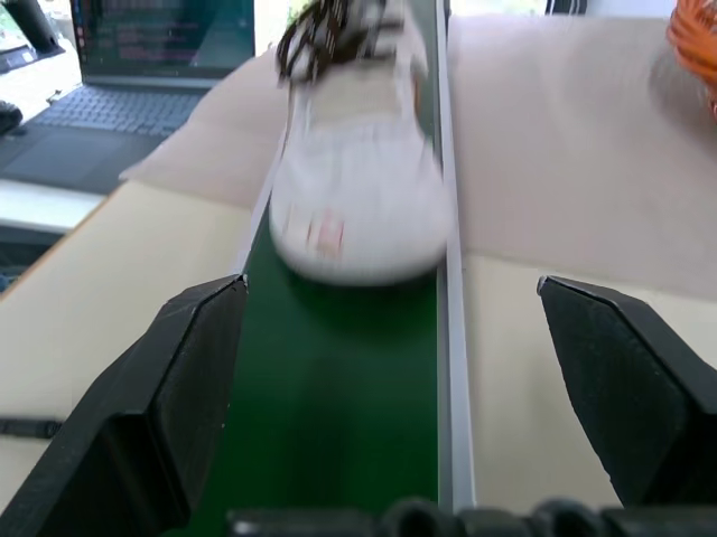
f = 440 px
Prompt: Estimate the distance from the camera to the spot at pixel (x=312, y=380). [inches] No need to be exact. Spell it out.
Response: five inches

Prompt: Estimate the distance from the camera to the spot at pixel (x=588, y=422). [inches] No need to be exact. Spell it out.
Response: three inches

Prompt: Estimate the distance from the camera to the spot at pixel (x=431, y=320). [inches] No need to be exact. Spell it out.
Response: six inches

